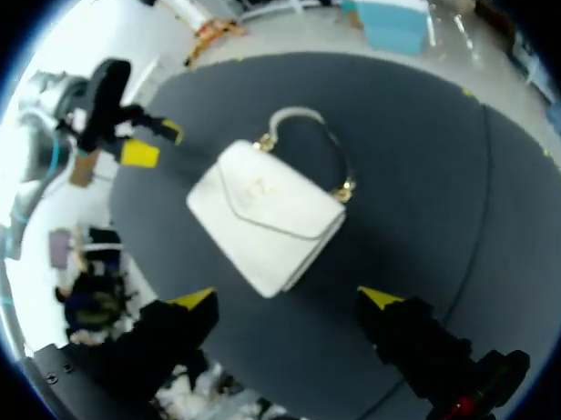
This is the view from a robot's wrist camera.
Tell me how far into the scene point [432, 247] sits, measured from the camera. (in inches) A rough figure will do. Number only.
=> 7
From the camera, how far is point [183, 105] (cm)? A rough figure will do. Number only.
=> 49
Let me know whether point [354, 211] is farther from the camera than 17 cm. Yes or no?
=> Yes
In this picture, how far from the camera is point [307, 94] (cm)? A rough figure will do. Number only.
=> 31
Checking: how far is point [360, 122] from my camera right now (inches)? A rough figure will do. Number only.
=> 10
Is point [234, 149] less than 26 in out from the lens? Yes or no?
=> Yes
